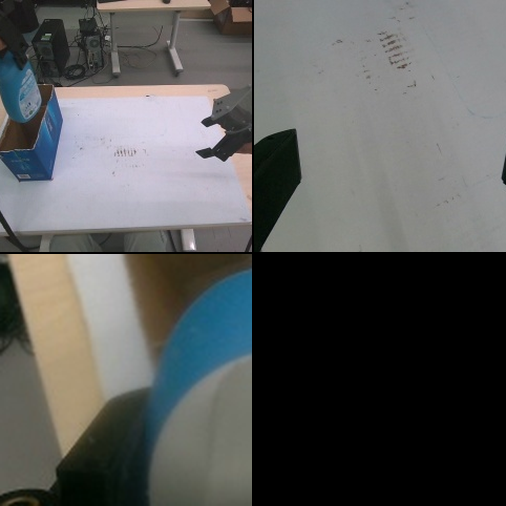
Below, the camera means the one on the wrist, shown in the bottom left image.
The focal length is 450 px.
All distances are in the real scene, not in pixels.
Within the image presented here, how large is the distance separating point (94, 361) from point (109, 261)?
118 mm

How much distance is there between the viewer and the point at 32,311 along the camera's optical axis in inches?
24.19

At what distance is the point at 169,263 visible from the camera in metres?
0.445

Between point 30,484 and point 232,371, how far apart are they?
1.397 m

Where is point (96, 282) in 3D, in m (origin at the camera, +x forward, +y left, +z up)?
(0.562, 0.030, 0.115)

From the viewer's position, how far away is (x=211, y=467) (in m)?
0.066

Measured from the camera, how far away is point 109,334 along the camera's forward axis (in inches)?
21.70

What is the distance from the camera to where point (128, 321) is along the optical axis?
1.775ft

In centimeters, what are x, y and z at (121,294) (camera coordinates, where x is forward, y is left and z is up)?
(54.6, 0.2, 9.8)

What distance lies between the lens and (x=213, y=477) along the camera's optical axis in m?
0.066

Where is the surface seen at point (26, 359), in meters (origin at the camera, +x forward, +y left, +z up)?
(1.419, 0.276, 0.058)

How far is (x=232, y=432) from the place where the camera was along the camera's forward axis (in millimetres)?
65

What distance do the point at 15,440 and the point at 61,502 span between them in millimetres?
1394

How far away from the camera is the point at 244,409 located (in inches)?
2.54

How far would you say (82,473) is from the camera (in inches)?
2.90
